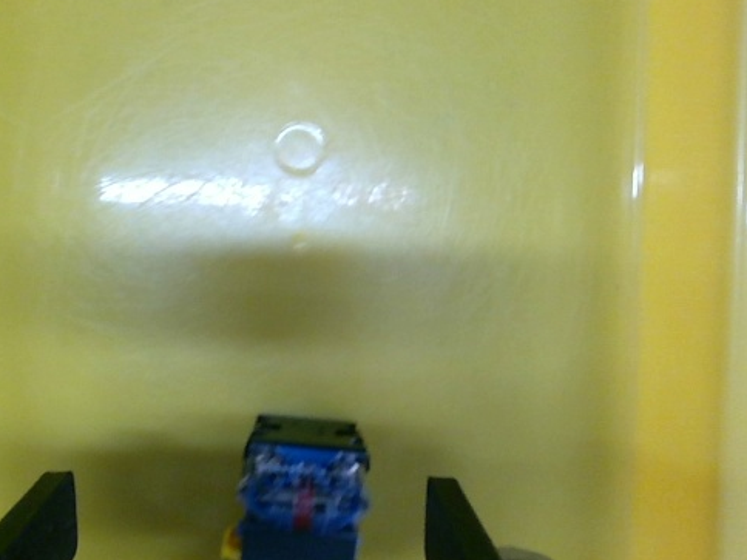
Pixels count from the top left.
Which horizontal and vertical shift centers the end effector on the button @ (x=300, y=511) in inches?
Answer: 0.5 inches right, then 0.3 inches down
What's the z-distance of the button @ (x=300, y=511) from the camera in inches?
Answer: approx. 6.7 inches
